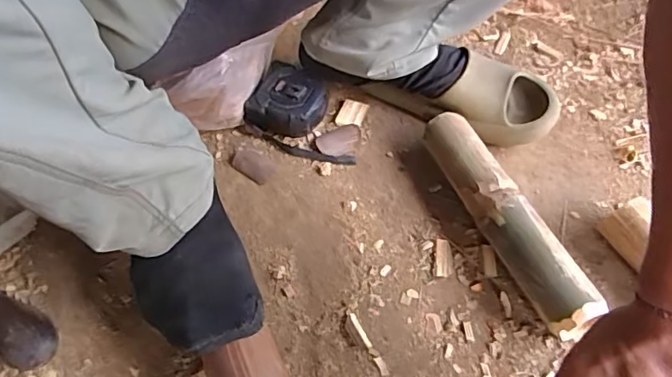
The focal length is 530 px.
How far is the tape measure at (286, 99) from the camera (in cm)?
60.8
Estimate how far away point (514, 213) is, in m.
0.483
